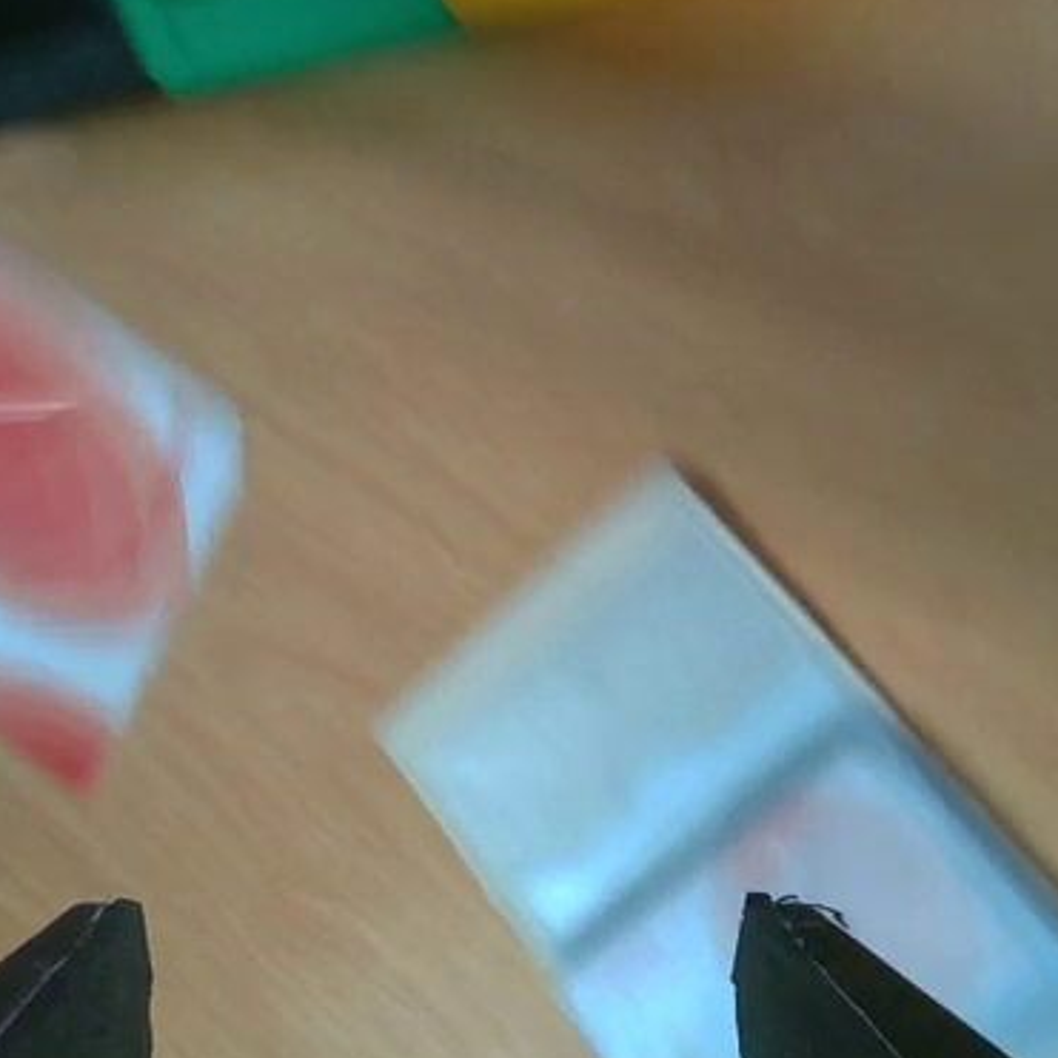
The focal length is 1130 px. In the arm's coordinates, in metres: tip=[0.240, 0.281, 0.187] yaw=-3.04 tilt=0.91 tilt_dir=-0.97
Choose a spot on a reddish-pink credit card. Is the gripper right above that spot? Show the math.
Reddish-pink credit card: at (58, 466)
Spot straight below the gripper: (874, 944)
Error right in the image: about -0.044 m
Error up in the image: about 0.052 m
Image right, in the arm's axes = (cos(yaw), sin(yaw)) = (cos(-3.04), sin(-3.04)) = (-0.995, -0.101)
Image up, in the arm's axes = (-sin(yaw), cos(yaw)) = (0.101, -0.995)
Move = error right * image right + error up * image up = -0.044 * (-0.995, -0.101) + 0.052 * (0.101, -0.995) = (0.049, -0.047) m
New position = tip + move = (0.240, 0.281) + (0.049, -0.047) = (0.289, 0.234) m
Distance to move = sqrt(0.049^2 + (-0.047)^2) = 0.068 m
Lined up (within 0.02 m)? 0.068 >= 0.02, so no
